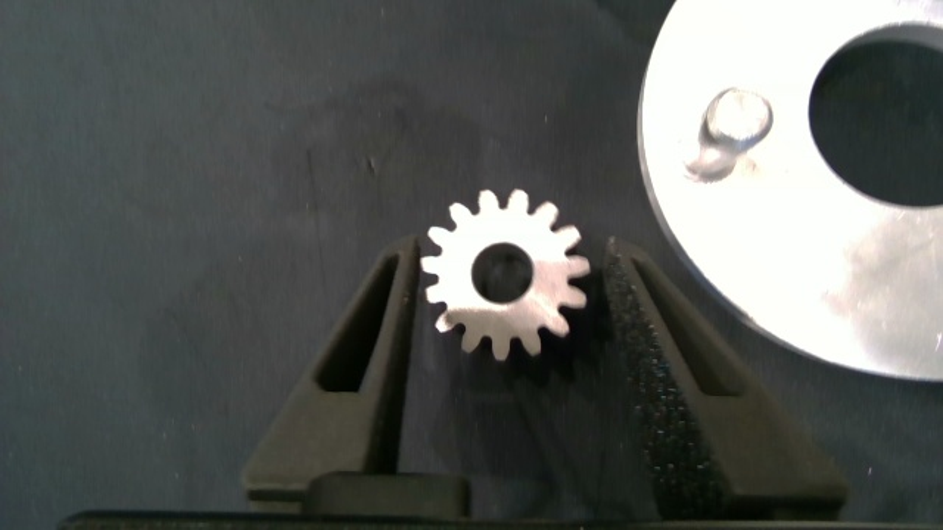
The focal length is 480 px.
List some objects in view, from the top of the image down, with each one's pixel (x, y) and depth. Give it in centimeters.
- silver metal disc: [839, 274]; 12.4 cm
- silver metal gear: [550, 289]; 11.9 cm

